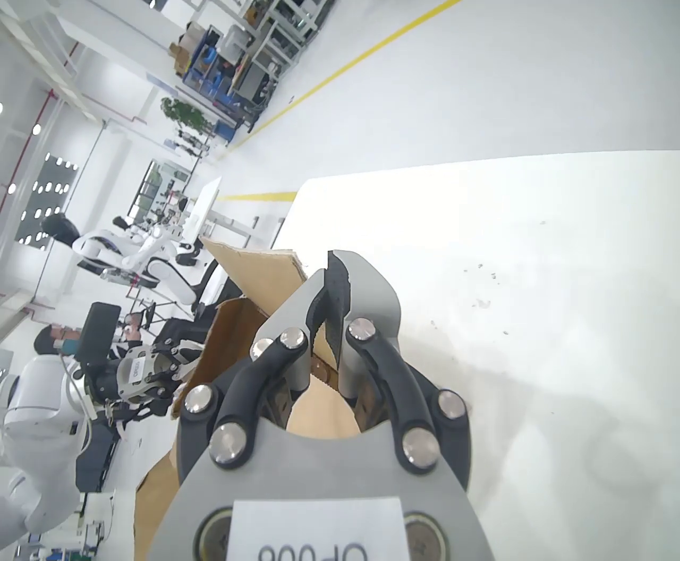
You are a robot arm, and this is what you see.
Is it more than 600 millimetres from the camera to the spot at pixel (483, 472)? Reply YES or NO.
NO
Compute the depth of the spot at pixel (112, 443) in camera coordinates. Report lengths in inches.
around 160.4 inches
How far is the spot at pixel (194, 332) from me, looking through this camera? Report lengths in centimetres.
around 194.2 centimetres
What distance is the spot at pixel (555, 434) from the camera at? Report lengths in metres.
around 0.203 metres
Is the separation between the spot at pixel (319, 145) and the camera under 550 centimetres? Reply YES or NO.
YES
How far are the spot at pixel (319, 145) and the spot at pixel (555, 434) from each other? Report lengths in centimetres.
around 252.5 centimetres
